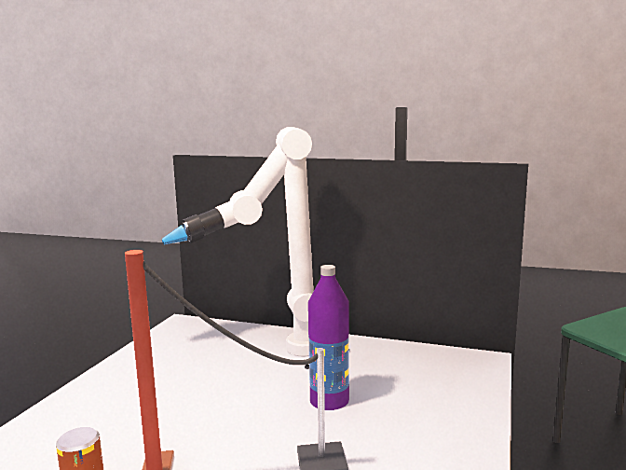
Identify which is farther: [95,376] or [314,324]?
[95,376]

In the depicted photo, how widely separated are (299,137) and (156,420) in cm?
70.2

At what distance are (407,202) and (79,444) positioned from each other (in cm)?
98.4

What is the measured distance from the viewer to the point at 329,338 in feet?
3.91

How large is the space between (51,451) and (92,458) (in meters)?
0.24

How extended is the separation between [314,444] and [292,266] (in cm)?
49.0

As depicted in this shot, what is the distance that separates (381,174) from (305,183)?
26.0 cm

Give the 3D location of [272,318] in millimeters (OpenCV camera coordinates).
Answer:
(-125, 259, 1777)

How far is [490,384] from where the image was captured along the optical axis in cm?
132.1

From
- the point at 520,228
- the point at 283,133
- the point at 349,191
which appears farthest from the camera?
the point at 349,191

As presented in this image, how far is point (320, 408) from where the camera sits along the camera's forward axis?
1.02 m

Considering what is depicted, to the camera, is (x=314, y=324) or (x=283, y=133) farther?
(x=283, y=133)

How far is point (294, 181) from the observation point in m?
1.39

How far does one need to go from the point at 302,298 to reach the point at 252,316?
1.286ft

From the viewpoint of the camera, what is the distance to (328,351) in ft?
3.93

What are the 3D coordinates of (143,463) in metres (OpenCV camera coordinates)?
(-0.307, 0.416, 1.047)

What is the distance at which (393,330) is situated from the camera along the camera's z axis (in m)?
1.65

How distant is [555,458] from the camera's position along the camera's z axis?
2.03m

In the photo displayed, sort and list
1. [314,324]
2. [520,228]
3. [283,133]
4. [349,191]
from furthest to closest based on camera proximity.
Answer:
[349,191], [520,228], [283,133], [314,324]

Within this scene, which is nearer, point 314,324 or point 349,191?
point 314,324

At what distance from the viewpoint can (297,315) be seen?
146.1 cm

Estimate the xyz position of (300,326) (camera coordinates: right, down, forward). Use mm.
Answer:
(-32, 240, 1488)

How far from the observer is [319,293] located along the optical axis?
119.1cm
